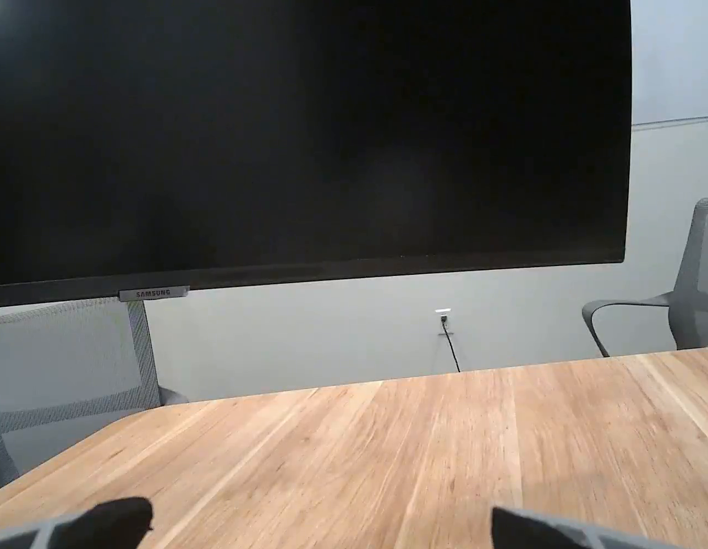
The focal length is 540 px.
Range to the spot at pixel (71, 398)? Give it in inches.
about 45.8 inches

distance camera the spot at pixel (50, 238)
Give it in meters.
about 0.333 meters

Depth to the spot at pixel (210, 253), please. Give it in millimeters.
about 358 millimeters

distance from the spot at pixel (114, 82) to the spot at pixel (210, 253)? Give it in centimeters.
about 12.3 centimeters

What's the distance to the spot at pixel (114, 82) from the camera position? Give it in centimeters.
about 33.6 centimeters

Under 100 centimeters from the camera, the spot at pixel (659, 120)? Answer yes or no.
no

